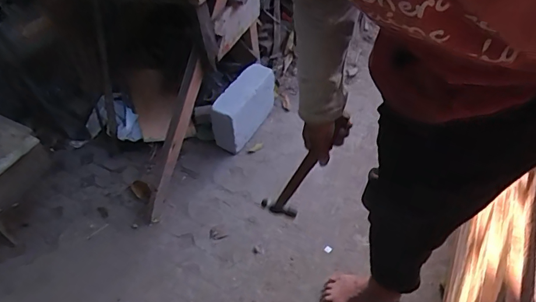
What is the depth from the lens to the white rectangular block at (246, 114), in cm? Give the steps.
Edges: (272, 70), (215, 142)
True size across the view ≈ 34.2 cm
Apparent size = √((272 - 215)² + (142 - 70)²) = 92 px
Focal length ≈ 400 px
Distance from the camera = focal length · true size / apparent size = 400 · 34.2 / 92 = 148.7 cm
